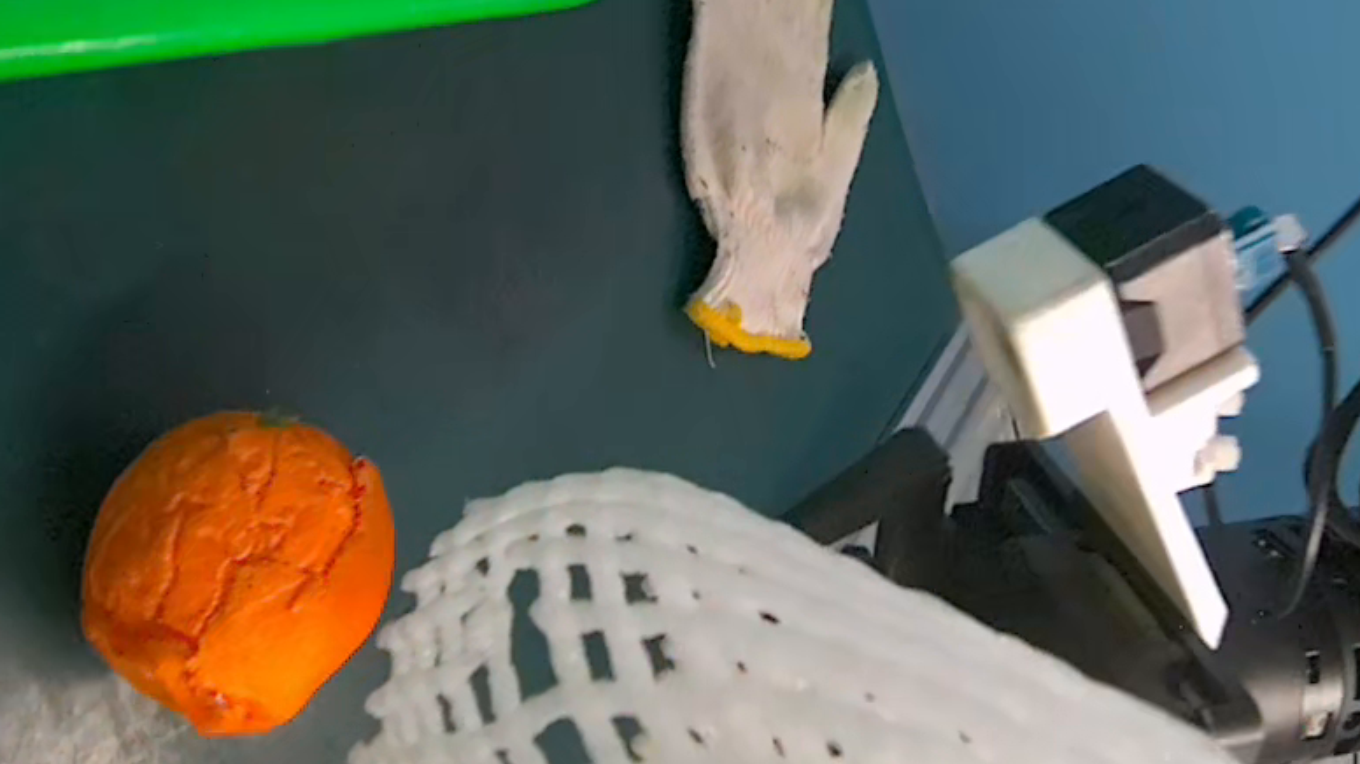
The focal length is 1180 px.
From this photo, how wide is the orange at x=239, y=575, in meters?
0.06 meters.
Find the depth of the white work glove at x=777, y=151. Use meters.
0.50 meters.
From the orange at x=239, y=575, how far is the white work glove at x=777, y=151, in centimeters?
29 centimeters.
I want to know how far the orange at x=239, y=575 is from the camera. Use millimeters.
260 millimeters.
